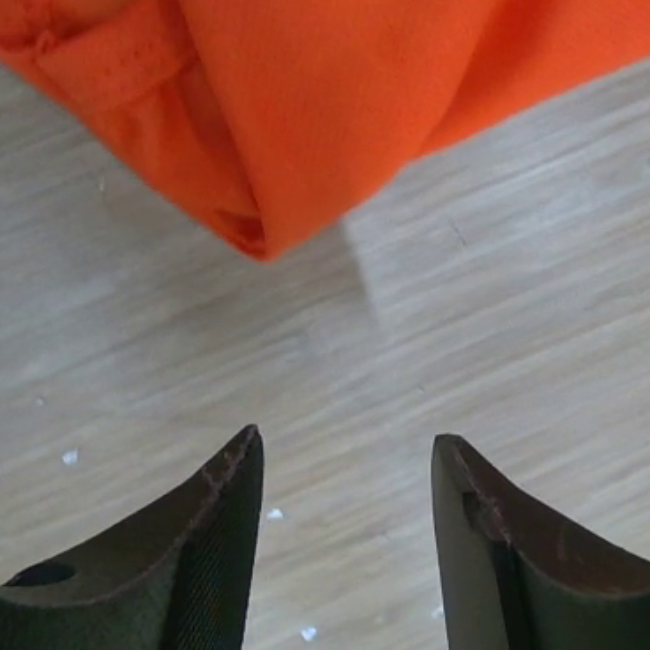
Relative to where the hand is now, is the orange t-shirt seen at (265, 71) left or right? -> Should be left.
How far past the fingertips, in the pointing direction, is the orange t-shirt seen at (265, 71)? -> 50 mm or so.
